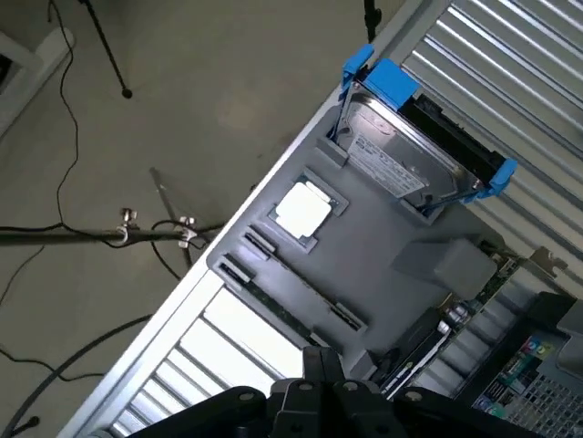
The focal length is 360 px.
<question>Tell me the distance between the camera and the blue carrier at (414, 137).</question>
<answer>20.9 cm.</answer>
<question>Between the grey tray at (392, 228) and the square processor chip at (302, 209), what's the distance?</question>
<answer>9.0 cm.</answer>
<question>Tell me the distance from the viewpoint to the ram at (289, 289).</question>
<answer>35.1 cm.</answer>
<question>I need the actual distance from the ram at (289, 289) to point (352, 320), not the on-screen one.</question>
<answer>6.8 cm.</answer>
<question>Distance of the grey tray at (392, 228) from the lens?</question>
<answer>35.0 cm.</answer>
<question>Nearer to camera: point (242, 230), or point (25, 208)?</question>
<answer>Point (242, 230).</answer>
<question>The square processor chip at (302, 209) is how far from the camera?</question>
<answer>34.1 cm.</answer>
